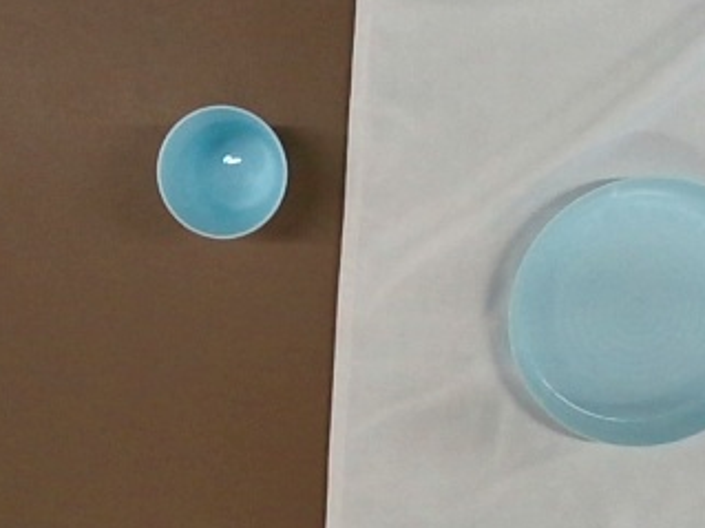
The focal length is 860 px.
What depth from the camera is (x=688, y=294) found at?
595mm

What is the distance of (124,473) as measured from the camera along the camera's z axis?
0.61 m

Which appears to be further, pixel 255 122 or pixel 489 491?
pixel 489 491

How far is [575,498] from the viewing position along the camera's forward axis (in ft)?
2.01

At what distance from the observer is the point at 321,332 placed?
59.8cm

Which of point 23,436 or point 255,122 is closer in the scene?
point 255,122

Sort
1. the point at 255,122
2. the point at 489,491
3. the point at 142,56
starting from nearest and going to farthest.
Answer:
the point at 255,122 < the point at 142,56 < the point at 489,491

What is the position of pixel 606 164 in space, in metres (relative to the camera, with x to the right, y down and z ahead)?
(0.168, -0.065, 0.587)

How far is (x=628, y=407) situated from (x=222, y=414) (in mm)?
286

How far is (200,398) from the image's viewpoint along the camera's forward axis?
0.60 m

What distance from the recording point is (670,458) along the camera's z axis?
0.61 m

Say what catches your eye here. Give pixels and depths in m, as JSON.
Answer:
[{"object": "cup", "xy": [226, 171], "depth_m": 0.579}, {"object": "blue plate", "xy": [646, 308], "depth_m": 0.595}]

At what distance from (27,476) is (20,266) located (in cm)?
15.5

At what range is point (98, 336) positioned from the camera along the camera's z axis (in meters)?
0.60

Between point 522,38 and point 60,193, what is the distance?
0.33m

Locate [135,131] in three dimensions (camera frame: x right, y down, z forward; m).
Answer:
(-0.147, -0.089, 0.580)

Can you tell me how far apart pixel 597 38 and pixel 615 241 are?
13.3 centimetres

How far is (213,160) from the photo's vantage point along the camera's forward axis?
1.889 feet
